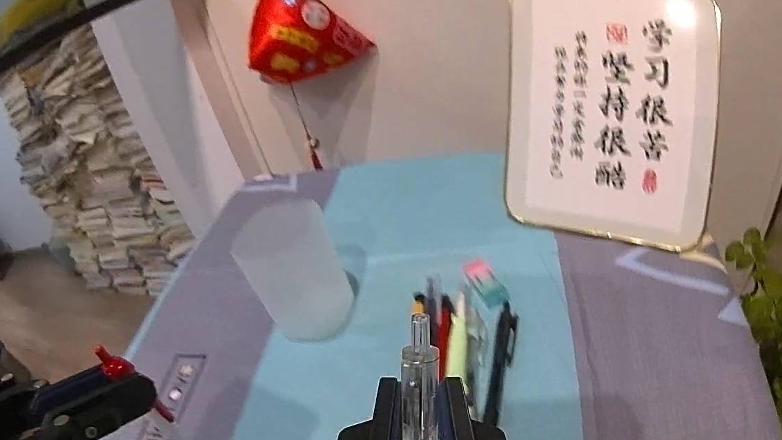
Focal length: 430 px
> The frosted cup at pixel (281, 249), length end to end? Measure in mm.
Probably 116 millimetres.
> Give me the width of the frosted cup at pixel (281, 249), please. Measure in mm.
My estimate is 70 millimetres.
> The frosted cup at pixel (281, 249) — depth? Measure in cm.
It's 31 centimetres away.
